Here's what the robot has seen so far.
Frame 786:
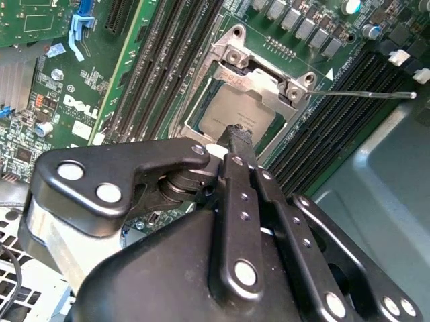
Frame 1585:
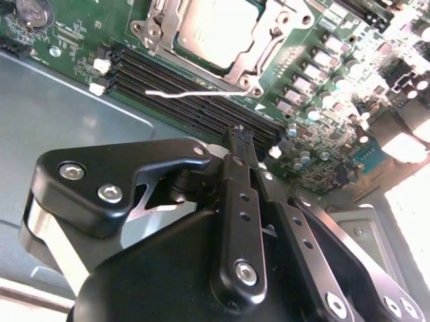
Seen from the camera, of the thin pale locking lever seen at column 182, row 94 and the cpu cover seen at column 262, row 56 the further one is the thin pale locking lever.
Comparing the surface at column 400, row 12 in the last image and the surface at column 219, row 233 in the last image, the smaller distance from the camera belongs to the surface at column 219, row 233 in the last image.
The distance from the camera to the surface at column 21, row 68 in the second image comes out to 19.7 cm.
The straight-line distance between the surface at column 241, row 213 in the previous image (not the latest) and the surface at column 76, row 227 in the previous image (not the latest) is 4.7 cm.
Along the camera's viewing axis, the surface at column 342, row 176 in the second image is 22.4 cm out.
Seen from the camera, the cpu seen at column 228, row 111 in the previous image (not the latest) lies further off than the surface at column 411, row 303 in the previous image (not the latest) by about 9.4 cm.
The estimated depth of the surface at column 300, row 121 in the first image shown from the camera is 18.9 cm.
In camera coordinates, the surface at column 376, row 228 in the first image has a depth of 15.4 cm.
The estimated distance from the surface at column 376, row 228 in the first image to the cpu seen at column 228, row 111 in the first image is 11.5 cm.
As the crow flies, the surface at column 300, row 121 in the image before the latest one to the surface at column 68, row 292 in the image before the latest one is 20.9 cm.
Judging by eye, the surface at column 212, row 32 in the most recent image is 16.6 cm from the camera.
